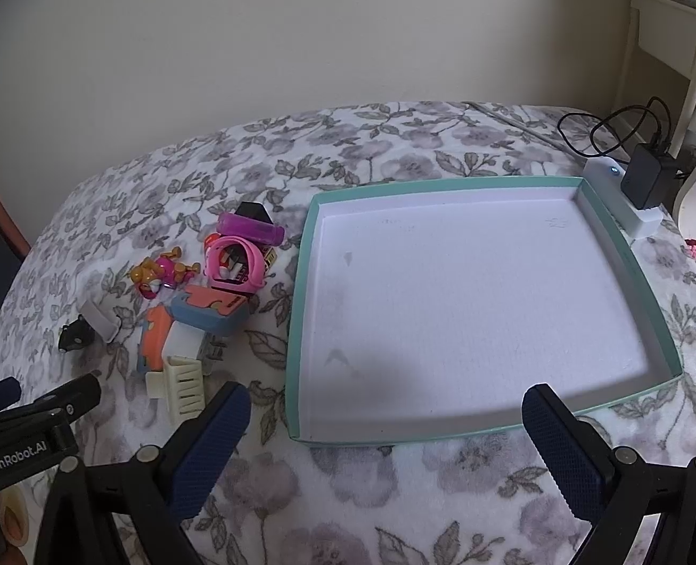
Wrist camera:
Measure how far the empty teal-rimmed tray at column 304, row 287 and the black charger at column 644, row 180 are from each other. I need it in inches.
13.7 inches
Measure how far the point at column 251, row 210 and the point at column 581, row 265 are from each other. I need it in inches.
12.7 inches
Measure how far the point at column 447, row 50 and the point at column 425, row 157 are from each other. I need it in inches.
10.0 inches
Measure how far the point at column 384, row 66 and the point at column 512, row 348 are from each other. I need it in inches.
19.5 inches
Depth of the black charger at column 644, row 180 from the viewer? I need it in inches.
8.4 inches
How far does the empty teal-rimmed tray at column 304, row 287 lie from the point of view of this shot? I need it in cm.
26.3 centimeters
